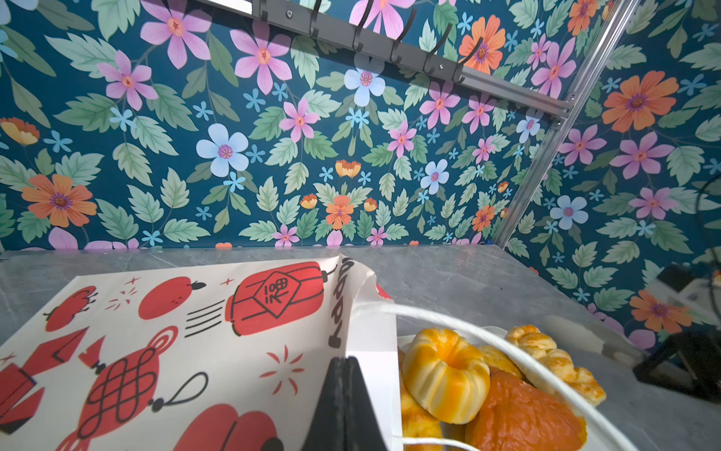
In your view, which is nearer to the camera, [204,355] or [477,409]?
[204,355]

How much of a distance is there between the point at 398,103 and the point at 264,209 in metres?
0.353

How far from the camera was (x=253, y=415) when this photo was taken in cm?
10.8

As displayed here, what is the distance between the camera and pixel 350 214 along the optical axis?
2.022 feet

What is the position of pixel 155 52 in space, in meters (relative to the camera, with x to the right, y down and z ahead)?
(-0.281, -0.243, 0.370)

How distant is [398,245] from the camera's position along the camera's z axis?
0.713 metres

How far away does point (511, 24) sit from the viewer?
20.82 inches

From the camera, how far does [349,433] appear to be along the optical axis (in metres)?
0.062

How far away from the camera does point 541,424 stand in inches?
9.83

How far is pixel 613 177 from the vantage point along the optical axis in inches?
24.00

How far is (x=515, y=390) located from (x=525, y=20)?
666 millimetres

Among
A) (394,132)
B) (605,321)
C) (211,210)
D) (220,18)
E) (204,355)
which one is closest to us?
(204,355)

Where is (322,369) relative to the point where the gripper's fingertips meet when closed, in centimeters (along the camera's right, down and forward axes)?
(-1.0, 1.0, 2.2)

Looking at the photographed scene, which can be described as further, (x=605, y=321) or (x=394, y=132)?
(x=605, y=321)

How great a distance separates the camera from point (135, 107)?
1.281 ft

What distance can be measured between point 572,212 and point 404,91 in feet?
1.864

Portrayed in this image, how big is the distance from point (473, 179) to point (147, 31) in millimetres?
740

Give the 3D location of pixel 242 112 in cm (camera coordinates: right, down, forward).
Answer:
(-18.4, -19.3, 44.5)

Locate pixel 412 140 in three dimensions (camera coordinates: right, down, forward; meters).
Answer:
(0.153, -0.192, 0.585)

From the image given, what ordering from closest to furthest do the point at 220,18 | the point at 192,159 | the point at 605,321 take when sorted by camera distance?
the point at 220,18 < the point at 192,159 < the point at 605,321

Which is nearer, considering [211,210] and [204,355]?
[204,355]

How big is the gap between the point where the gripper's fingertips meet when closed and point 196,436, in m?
0.070

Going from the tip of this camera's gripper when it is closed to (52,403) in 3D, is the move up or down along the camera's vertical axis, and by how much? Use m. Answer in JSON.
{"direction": "down", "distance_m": 0.032}

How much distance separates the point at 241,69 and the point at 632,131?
2.798 feet

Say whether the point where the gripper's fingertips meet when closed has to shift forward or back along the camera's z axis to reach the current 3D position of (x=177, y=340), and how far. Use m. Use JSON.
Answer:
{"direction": "forward", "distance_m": 0.052}

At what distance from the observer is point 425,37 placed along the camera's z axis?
0.485m

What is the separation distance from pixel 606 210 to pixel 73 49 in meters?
1.071
